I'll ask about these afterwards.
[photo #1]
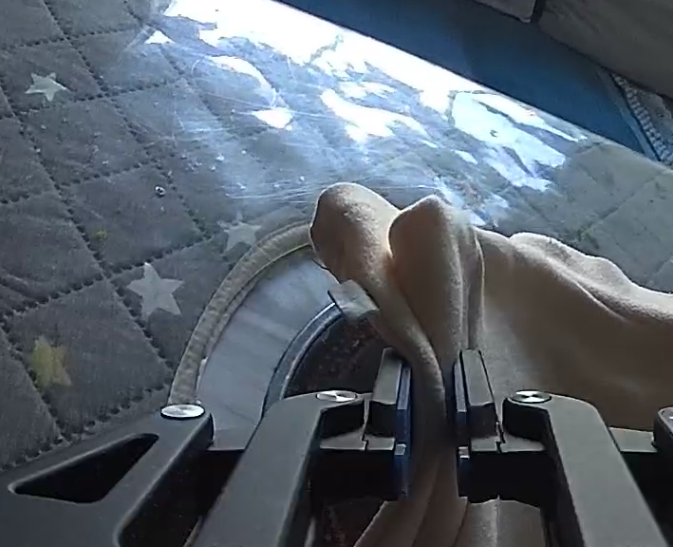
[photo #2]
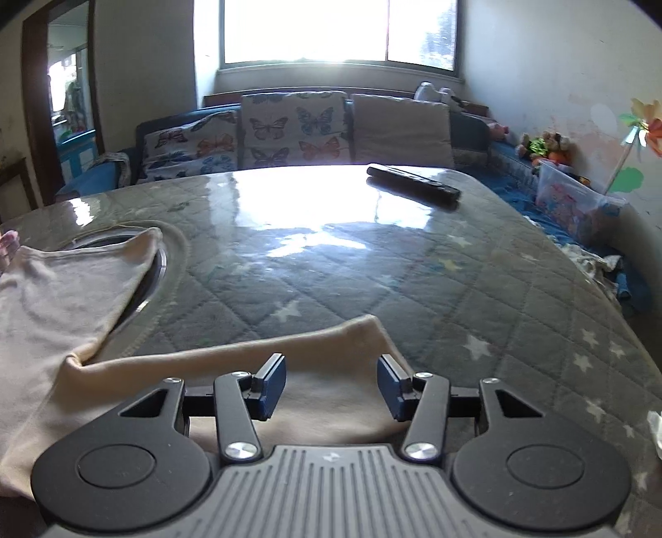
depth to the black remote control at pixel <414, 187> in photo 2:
43.8 cm.
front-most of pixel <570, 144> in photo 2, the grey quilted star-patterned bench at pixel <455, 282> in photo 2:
The grey quilted star-patterned bench at pixel <455, 282> in photo 2.
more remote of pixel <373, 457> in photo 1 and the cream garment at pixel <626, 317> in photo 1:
The cream garment at pixel <626, 317> in photo 1.
